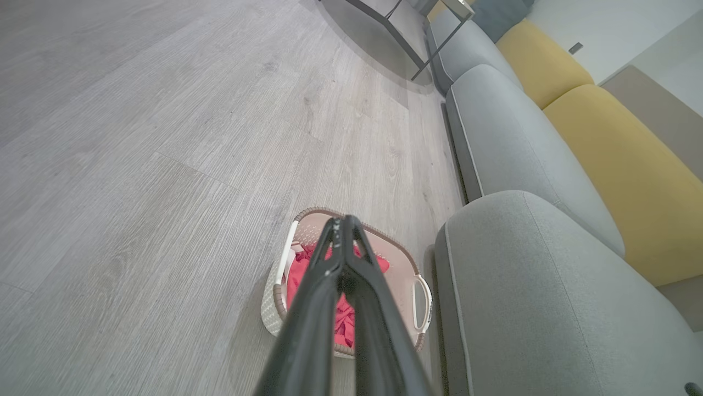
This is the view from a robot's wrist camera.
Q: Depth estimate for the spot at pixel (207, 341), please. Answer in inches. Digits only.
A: 16.7
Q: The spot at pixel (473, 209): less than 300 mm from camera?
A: no
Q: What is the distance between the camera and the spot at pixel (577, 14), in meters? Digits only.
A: 2.348
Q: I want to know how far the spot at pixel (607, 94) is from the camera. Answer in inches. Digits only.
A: 60.6
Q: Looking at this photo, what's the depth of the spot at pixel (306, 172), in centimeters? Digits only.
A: 75.1
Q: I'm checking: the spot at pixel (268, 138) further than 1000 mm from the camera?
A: no
